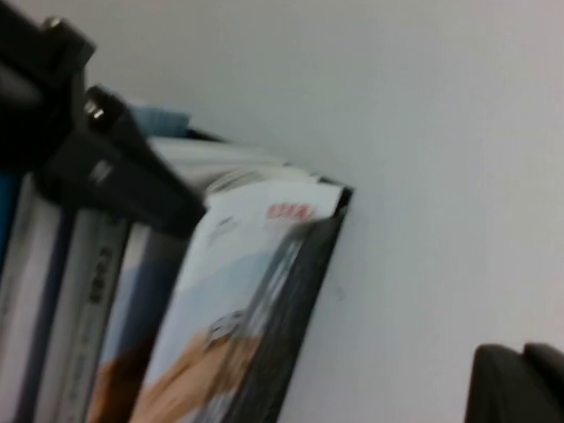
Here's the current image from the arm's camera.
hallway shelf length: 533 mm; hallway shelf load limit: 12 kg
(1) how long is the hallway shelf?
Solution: the hallway shelf is 533 mm long.
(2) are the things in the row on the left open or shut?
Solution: they look shut
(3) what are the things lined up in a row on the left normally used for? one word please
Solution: reading
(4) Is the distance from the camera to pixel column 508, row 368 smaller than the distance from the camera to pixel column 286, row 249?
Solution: yes
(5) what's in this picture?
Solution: a black gripper finger is next to a tilted row of what look like books or magazines, against a plain pale grey background.
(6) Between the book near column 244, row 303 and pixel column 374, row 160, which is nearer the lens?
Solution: the book near column 244, row 303
